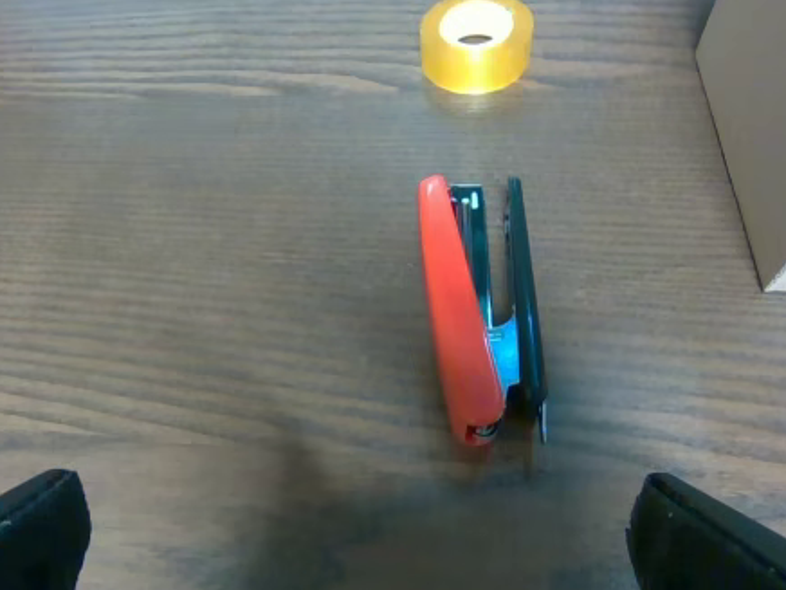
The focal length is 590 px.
Prompt: Compared with the stapler at x=491, y=370, does the tape roll at x=480, y=24 have more room between it and the photo's top edge?
Response: no

Prompt: In standard image coordinates, where y grows downward, which of the tape roll at x=480, y=24 or the stapler at x=491, y=370 has the smaller y value?
Response: the tape roll

